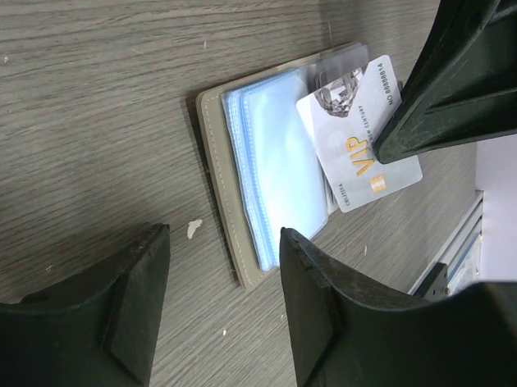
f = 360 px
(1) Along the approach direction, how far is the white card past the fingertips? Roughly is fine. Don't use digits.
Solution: eight centimetres
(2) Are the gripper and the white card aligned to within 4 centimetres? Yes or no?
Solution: no
